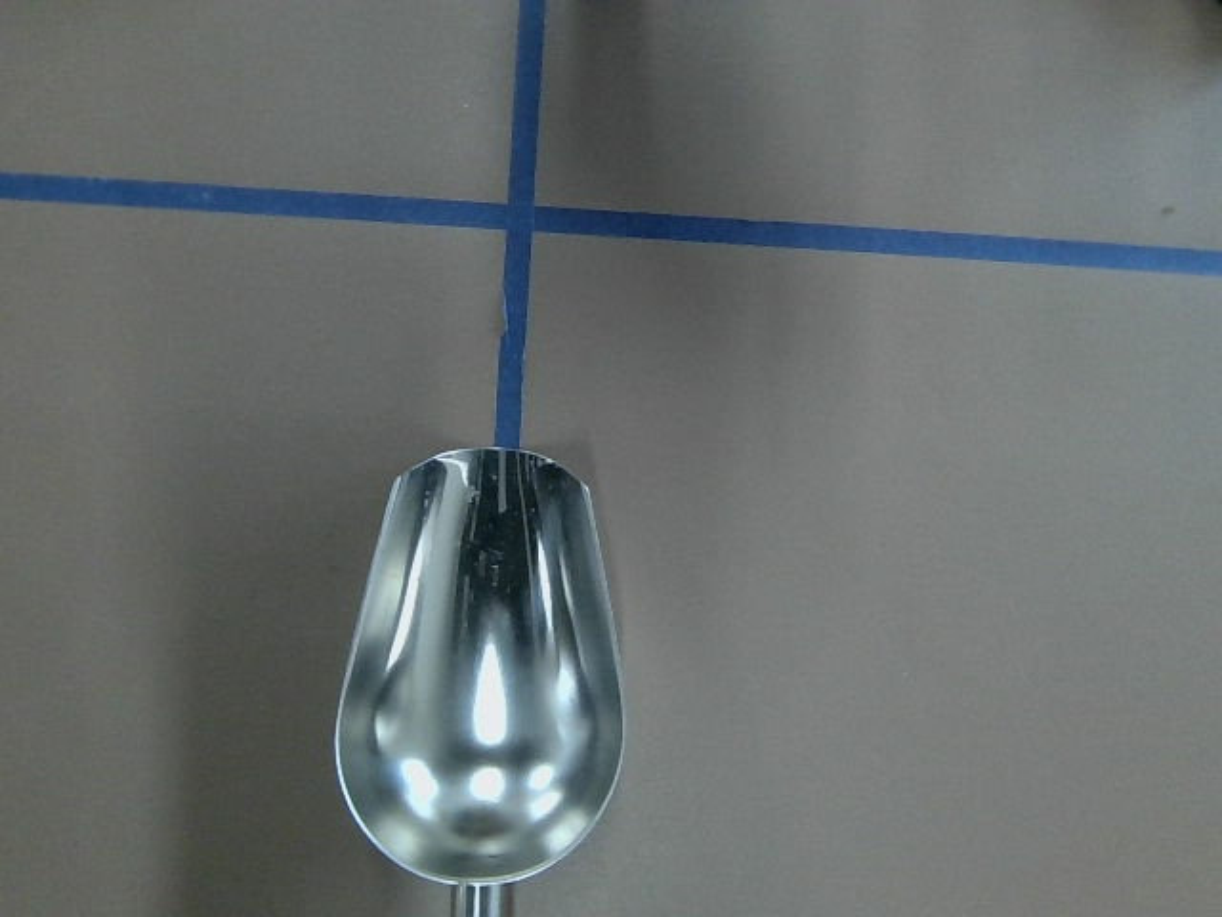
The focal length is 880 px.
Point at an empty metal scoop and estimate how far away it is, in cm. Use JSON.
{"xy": [480, 669], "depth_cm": 30.8}
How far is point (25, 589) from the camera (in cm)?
32.7
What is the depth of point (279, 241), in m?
0.333
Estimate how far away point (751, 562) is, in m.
0.341
